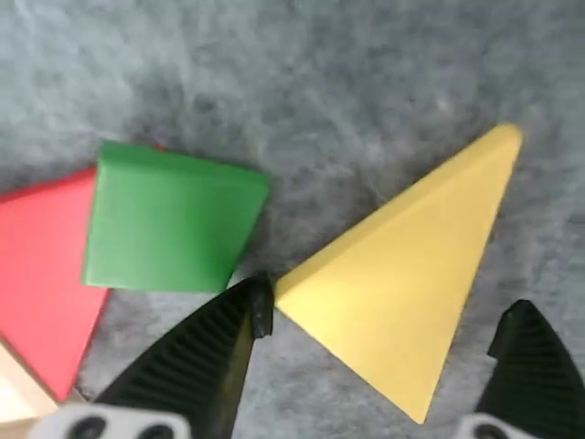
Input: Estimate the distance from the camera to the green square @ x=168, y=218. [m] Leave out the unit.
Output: 0.09
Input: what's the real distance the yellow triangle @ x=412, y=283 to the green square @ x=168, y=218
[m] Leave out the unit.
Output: 0.06
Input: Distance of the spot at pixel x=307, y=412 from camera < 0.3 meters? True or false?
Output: true
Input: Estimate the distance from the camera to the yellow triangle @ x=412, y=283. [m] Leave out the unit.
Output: 0.10
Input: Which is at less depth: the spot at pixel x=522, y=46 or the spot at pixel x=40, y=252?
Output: spot at pixel x=522, y=46
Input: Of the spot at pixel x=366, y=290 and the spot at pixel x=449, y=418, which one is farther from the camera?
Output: spot at pixel x=449, y=418
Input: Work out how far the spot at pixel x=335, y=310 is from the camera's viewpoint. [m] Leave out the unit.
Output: 0.11
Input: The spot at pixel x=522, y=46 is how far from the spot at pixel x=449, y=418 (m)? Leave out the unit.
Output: 0.12
